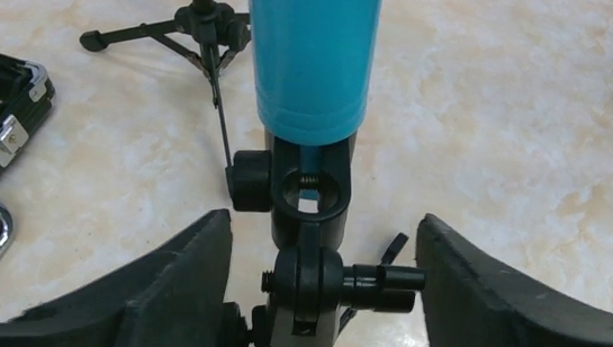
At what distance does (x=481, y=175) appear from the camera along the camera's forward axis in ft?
1.199

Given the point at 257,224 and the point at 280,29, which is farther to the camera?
the point at 257,224

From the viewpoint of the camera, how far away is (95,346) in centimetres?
6.9

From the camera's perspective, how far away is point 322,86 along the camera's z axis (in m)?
0.122

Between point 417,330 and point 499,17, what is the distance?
0.325m

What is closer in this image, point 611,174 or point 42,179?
point 42,179

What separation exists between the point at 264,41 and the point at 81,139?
28.6cm

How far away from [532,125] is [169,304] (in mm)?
371

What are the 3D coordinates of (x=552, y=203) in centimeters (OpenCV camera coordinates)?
(18.3, 2.2, 35.6)

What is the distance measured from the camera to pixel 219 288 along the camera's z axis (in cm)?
14.8

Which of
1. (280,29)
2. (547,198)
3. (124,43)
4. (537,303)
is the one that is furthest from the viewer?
(124,43)

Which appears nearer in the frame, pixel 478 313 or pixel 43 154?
pixel 478 313

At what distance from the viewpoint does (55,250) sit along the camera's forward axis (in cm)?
31.3

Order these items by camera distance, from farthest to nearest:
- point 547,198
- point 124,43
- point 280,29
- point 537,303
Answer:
point 124,43 → point 547,198 → point 280,29 → point 537,303

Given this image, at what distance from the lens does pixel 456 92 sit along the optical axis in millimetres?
410

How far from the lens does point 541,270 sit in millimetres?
326

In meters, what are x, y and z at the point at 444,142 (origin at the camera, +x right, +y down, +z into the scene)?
(0.109, -0.024, 0.380)

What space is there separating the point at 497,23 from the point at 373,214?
254mm

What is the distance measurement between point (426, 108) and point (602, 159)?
145mm

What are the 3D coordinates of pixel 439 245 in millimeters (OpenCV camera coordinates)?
(35, 19, 128)

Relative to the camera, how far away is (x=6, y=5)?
0.431 m

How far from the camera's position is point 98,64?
0.400m

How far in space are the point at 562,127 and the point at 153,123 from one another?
33.0cm
